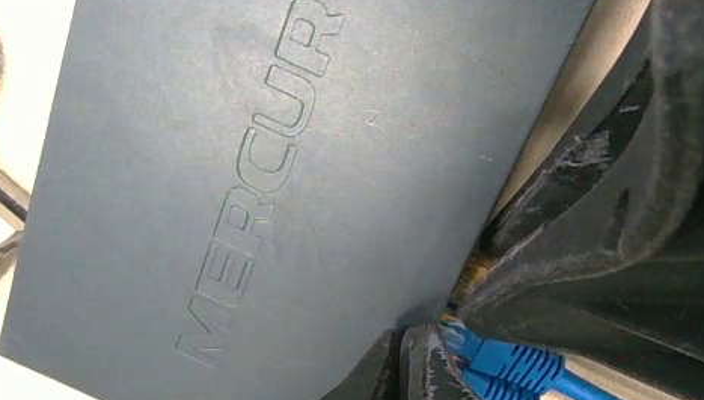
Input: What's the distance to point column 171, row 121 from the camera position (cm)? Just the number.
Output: 13.8
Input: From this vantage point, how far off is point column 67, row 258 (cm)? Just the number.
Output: 15.3
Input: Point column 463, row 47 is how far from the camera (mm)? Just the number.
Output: 122
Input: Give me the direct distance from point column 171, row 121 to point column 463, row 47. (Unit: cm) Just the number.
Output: 6.1
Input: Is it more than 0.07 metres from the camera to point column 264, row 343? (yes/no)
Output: Yes
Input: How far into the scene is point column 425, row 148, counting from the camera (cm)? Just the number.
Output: 12.9
